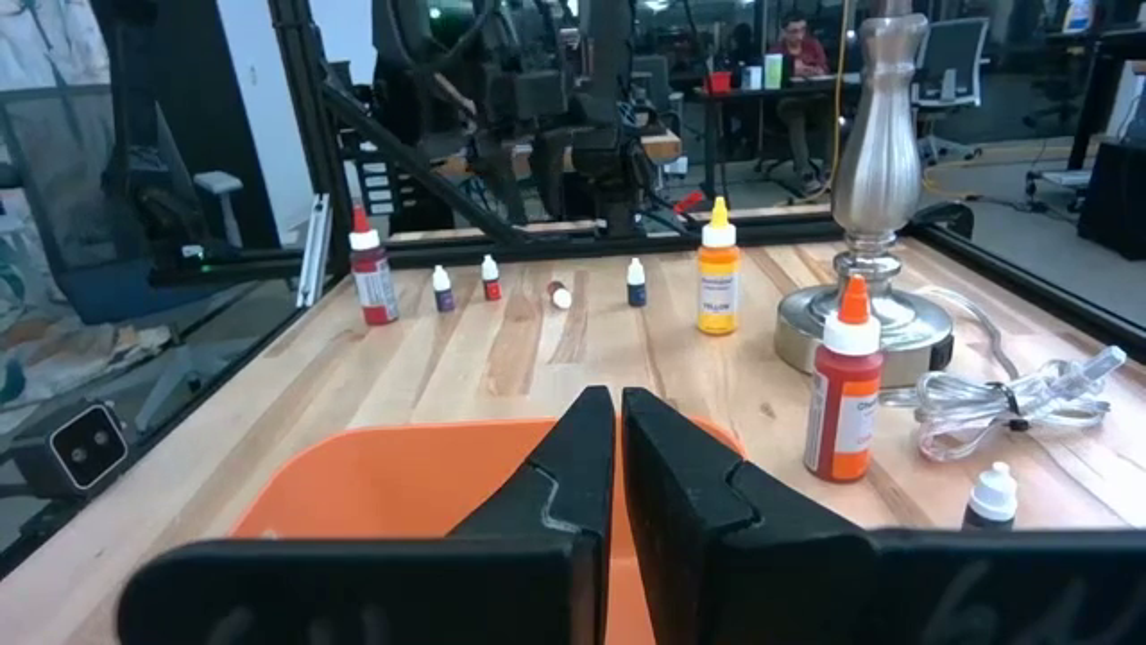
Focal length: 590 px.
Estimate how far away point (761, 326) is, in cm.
52.9
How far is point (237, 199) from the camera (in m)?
2.380
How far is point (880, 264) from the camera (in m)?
0.429
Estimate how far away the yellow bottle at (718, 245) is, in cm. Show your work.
Real span ~ 11.8 cm
Edges: (718, 197), (718, 334)
Span in the image = 334 - 197 = 137 px
Depth = focal length * real span / span in the image = 590 * 11.8 / 137 = 50.8 cm
